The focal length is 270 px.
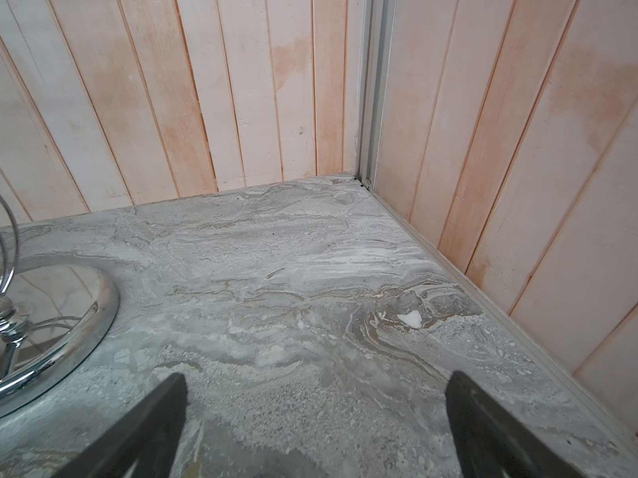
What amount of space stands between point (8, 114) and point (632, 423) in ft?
2.412

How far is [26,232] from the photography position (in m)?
0.366

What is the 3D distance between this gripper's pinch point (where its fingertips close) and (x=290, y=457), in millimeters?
113

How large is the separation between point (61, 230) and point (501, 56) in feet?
1.888

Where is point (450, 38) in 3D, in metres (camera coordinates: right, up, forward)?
(0.156, 0.225, 0.317)

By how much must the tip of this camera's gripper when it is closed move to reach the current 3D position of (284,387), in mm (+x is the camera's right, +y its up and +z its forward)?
(-24, -57, 109)

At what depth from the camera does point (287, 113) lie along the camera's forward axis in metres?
0.455

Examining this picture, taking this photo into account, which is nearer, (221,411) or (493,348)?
(221,411)

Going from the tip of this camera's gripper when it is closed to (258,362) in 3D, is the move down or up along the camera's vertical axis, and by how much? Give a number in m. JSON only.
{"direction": "down", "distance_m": 0.045}

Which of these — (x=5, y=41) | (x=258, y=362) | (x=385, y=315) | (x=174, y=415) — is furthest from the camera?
(x=5, y=41)

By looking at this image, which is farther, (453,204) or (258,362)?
(453,204)

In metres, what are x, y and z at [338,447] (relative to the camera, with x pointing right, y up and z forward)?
(0.013, -0.127, 0.176)

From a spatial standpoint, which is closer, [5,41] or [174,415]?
[174,415]

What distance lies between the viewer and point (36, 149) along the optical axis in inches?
14.61

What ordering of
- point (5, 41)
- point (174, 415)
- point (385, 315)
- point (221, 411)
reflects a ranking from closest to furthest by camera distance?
point (174, 415) < point (221, 411) < point (385, 315) < point (5, 41)

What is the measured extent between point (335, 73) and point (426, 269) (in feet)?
1.119

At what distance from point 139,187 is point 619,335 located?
23.67 inches

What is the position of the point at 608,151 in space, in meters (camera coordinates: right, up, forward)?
(0.221, 0.063, 0.207)

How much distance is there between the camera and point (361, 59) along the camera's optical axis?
44.7cm

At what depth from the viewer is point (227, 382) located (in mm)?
208

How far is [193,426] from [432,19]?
470 mm

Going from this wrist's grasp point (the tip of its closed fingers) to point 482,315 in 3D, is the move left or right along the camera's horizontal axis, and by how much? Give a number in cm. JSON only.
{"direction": "right", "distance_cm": 15.4}

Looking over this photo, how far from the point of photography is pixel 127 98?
37.6 cm

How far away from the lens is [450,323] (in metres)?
0.247

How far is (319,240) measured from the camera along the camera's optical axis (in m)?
0.346

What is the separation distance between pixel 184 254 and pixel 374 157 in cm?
36.2

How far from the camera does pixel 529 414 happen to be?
19.0cm
